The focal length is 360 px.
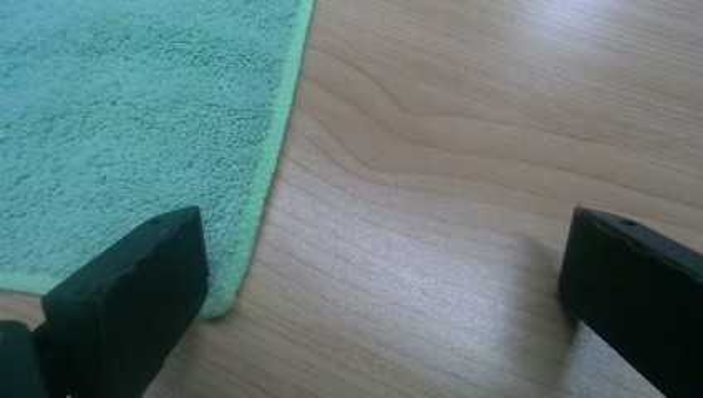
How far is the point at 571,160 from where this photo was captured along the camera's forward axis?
11.2 centimetres

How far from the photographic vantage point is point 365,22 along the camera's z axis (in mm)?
140

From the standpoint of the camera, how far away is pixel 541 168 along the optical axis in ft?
0.36

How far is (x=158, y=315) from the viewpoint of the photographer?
0.216 ft

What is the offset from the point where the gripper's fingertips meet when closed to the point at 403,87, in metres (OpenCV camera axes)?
(0.010, -0.045, 0.013)

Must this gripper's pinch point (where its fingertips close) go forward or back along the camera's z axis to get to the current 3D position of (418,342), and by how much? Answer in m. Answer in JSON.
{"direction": "back", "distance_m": 0.022}

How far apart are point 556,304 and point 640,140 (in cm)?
6.5

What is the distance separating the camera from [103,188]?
0.11m

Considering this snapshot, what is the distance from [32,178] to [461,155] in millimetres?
134

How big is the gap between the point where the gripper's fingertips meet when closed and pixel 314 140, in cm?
3.3

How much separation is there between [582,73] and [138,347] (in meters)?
0.15

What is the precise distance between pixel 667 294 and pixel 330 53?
0.12m

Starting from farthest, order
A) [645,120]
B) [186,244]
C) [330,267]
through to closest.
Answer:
[645,120]
[330,267]
[186,244]

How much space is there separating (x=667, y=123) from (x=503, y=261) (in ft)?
0.25

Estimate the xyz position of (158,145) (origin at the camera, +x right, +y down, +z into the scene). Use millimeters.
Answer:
(-62, -17, 116)

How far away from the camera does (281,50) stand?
13.3 centimetres

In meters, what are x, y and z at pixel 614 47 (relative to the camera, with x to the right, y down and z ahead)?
(0.098, -0.056, 0.133)

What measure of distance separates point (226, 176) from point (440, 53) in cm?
8.8

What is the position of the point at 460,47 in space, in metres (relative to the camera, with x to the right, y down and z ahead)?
(0.041, -0.056, 0.133)

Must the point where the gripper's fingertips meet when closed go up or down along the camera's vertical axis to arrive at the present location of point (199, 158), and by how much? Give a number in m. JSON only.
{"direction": "up", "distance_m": 0.019}

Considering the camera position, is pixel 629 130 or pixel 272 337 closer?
pixel 272 337

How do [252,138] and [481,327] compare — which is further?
[252,138]

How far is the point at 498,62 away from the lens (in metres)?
0.13

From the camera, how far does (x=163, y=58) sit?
0.13 m

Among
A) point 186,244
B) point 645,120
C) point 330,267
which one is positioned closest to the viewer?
point 186,244

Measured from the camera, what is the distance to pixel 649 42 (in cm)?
13.4

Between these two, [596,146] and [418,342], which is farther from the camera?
[596,146]
